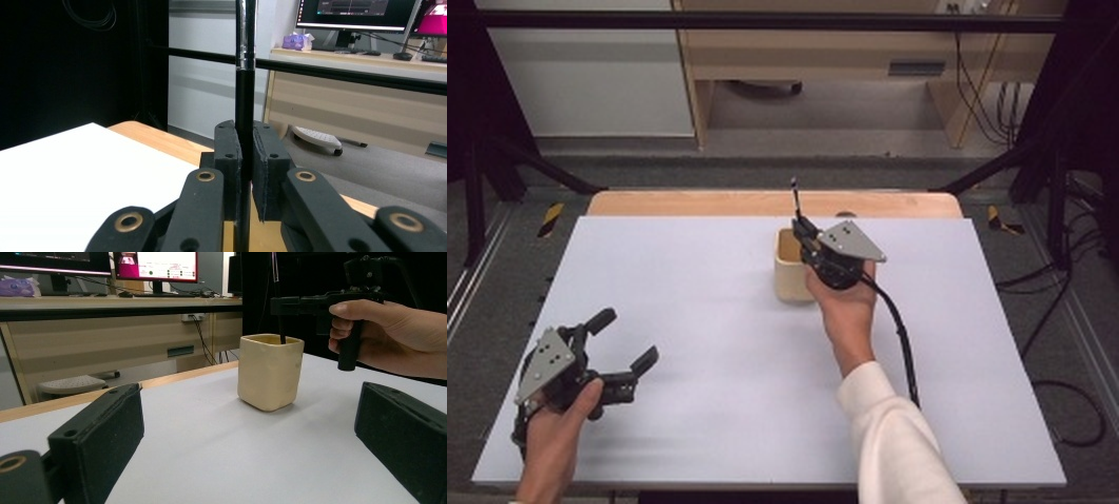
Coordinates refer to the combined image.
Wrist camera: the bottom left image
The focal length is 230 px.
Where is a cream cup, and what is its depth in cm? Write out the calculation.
Pixel: (270, 372)
Endpoints: (239, 368), (299, 376)
Size in the image = sqrt((299 - 239)^2 + (376 - 368)^2) = 61 px
Physical size ≈ 9.7 cm
Depth = focal length * physical size / size in the image = 230 * 9.7 / 61 = 36.6 cm
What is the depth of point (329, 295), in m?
0.285
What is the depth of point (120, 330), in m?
1.341
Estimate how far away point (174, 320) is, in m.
1.517
